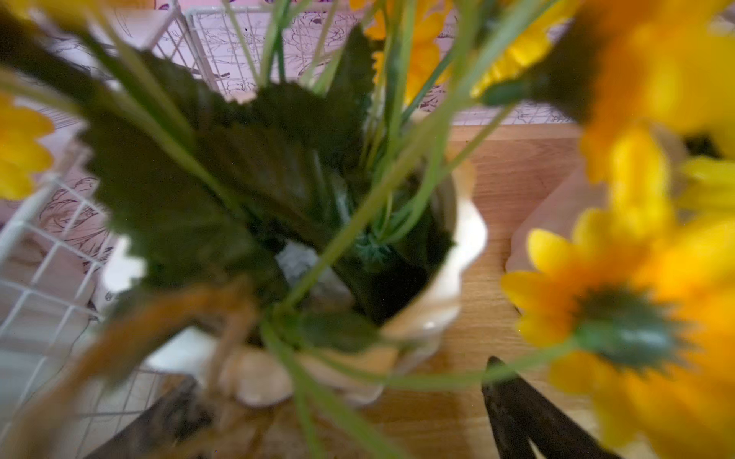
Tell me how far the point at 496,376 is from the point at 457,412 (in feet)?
0.09

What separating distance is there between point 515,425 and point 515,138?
18.7 centimetres

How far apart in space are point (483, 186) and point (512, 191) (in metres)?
0.02

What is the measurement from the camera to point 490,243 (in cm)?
15.1

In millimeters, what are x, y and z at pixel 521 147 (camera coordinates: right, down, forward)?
(126, -56, 197)

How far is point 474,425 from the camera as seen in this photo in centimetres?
10.5

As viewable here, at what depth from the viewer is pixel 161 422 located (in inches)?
2.44

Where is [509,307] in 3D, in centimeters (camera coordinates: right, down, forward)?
(7.6, 3.9, 12.9)

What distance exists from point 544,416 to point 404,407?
0.06 meters

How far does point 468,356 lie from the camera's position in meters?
0.12

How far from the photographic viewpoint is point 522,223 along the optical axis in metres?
0.16

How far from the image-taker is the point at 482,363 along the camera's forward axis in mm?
116

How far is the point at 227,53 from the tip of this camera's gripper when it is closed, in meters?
0.30

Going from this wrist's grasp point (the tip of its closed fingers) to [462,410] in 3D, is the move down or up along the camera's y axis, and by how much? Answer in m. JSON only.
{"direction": "down", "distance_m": 0.023}

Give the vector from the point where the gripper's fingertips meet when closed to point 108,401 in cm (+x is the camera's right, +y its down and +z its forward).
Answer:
(-10.8, 2.2, 1.7)

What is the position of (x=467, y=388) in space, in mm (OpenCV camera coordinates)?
(48, 66, 111)

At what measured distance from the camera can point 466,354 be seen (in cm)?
11.7

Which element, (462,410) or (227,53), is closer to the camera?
(462,410)

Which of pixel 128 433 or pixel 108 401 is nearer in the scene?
pixel 128 433

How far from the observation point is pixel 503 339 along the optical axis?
0.396 feet

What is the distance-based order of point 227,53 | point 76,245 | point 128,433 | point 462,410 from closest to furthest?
point 128,433 < point 462,410 < point 76,245 < point 227,53

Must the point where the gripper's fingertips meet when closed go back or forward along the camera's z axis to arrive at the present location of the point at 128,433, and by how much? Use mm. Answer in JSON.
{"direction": "back", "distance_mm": 37}

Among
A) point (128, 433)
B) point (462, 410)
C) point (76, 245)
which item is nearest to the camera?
point (128, 433)

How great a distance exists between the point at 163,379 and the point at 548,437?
0.15 meters

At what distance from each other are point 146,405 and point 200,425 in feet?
0.19

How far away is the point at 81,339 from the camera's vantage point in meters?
0.12
